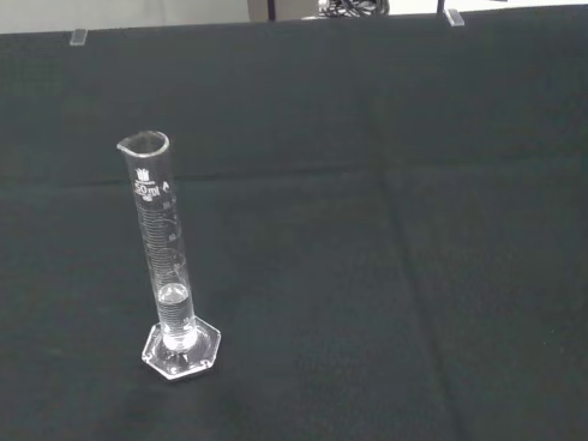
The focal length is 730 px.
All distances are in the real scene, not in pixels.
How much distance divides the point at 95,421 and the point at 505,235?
389mm

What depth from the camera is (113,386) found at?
21.56 inches

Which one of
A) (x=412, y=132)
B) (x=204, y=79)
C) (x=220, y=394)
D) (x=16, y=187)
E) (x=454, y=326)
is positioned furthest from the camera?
(x=204, y=79)

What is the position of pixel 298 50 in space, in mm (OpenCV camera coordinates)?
(5, -216, 936)

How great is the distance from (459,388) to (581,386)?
91mm

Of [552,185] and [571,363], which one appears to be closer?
[571,363]

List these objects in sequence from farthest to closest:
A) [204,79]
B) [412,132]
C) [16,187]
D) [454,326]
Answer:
[204,79]
[412,132]
[16,187]
[454,326]

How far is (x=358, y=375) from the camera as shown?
0.555 meters

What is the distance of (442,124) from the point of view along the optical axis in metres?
0.810

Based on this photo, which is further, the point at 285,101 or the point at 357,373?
the point at 285,101

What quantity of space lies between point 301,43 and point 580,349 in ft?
1.781

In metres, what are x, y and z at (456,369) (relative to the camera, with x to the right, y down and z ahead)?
(0.124, 0.114, 0.558)

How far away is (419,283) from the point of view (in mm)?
627

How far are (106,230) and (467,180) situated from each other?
1.165 feet

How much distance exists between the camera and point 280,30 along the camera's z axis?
3.208ft

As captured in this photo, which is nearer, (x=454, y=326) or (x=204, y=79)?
(x=454, y=326)

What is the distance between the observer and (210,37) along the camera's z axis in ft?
3.154

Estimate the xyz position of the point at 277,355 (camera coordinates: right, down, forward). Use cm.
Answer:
(-1.3, 10.5, 56.8)

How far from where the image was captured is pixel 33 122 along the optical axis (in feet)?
2.670

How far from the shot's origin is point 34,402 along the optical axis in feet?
1.765

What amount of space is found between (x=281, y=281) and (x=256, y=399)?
122 millimetres

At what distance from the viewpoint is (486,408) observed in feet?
1.746

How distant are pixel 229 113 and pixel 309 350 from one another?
349 mm
